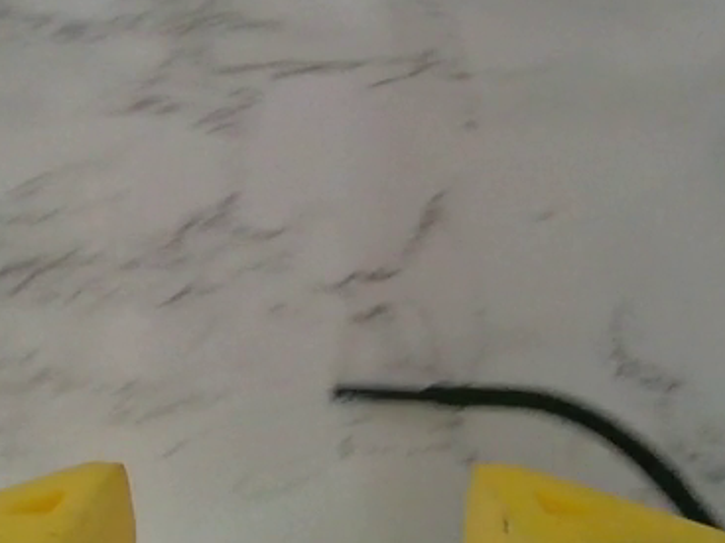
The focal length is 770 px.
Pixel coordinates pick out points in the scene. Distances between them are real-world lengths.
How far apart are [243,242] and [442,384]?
4.5 centimetres

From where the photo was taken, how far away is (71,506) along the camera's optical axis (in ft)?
0.251

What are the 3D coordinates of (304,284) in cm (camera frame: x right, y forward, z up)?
(-1.1, 14.3, -0.2)

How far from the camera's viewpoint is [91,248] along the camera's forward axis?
137 mm

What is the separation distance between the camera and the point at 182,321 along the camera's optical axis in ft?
0.454

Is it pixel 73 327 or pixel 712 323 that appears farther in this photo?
pixel 712 323

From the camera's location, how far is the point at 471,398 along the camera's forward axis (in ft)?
0.481

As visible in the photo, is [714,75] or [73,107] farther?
[714,75]

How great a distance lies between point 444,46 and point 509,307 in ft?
0.173

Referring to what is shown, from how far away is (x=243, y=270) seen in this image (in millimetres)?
141

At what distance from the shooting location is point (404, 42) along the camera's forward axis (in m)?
0.152

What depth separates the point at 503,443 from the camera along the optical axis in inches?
5.78

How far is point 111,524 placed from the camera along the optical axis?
8.5 centimetres

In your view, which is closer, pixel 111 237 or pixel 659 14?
pixel 111 237

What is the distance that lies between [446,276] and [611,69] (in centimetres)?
5.5

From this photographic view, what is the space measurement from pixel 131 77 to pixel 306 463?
0.079m

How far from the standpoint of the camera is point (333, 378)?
142 millimetres

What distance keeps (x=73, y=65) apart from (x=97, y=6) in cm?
1.3

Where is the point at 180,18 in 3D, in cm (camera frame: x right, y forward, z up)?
(-3.5, 14.5, 4.8)

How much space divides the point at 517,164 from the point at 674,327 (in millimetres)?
44

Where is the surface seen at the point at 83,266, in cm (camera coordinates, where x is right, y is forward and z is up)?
(-5.1, 13.6, 0.1)
